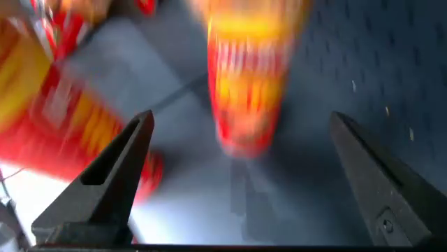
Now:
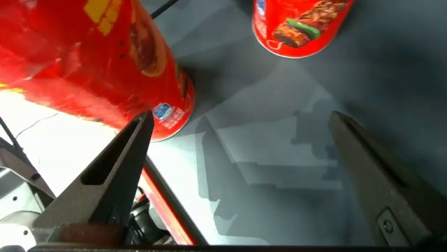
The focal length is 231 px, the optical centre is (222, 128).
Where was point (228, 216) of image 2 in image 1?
out of view
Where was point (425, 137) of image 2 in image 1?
[328, 213]
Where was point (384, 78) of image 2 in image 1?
[302, 169]
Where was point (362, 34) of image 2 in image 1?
[288, 137]
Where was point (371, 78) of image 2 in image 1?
[294, 169]
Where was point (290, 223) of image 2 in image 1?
out of view
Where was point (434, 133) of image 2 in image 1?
[334, 211]
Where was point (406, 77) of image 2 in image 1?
[316, 169]
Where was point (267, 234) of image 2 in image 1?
out of view
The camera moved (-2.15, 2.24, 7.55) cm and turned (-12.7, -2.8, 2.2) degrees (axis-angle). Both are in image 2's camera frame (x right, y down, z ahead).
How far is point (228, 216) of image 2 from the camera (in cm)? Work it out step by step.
Match in image 1: out of view, so can't triangulate
Depth by eye ≈ 15.9 cm
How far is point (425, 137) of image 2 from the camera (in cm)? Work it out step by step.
Match in image 1: (328, 213)
Lens distortion: small
Corrected for the turn = (328, 213) rotated by (12.7, 2.8, -2.2) degrees = (338, 156)
Parallax in x = 338 − 425 = -87 px
Pixels from centre = 338 − 222 = 116 px
Depth = (focal length × move right − pixels from centre × move ahead) ÷ parallax = (231 × (-2.15) − 116 × 7.55) ÷ (-87) = (-496.65 − 875.8) ÷ (-87) = -1372.45 ÷ (-87) = 15.8 cm
